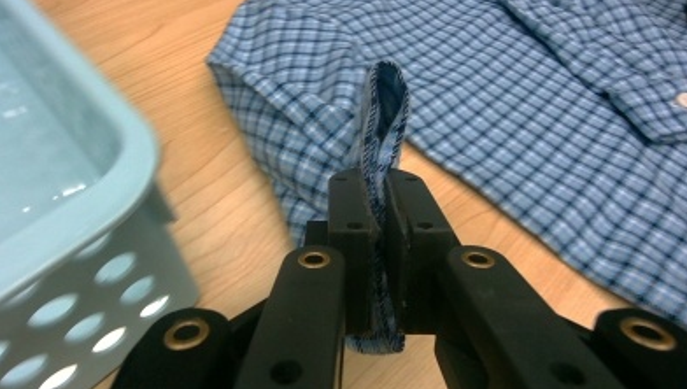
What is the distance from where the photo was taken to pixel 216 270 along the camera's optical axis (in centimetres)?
15.4

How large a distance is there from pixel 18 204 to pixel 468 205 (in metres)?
0.203

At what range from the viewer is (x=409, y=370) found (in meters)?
0.137

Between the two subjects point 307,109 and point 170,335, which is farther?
point 307,109

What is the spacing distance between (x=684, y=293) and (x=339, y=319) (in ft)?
0.580

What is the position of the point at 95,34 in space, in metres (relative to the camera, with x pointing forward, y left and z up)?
(0.238, 0.156, 0.101)

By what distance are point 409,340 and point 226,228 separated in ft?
0.292

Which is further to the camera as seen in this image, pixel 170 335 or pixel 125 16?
pixel 125 16

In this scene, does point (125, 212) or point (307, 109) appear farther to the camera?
point (307, 109)

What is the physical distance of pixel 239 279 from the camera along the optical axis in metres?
0.153

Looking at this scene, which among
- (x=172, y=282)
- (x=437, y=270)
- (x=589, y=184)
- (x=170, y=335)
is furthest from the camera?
(x=589, y=184)

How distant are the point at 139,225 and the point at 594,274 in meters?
0.176

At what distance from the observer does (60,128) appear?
19.1 cm

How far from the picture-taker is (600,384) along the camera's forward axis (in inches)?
1.86

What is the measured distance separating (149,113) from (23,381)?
141 millimetres

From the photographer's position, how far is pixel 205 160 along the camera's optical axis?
187 mm

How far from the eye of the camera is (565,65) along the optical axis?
24.8 cm

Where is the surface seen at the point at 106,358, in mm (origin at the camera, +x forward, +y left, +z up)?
(119, 76, -52)

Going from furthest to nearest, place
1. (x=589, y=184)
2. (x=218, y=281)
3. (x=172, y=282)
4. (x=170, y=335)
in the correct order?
(x=589, y=184)
(x=218, y=281)
(x=172, y=282)
(x=170, y=335)

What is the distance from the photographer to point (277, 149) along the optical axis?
175 millimetres

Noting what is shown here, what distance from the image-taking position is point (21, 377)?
9.5 centimetres

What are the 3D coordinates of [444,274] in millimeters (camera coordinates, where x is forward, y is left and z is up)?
(77, -20, -16)

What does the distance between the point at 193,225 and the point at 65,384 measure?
7.2cm
